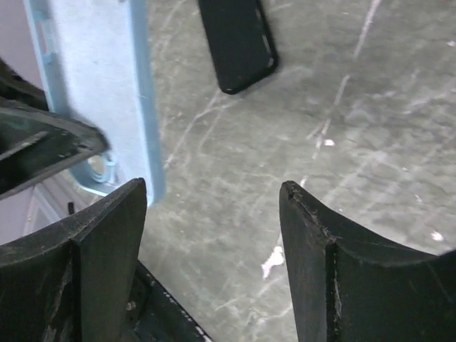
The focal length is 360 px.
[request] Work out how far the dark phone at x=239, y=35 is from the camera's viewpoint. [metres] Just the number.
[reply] 0.391
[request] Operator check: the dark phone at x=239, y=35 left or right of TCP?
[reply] right
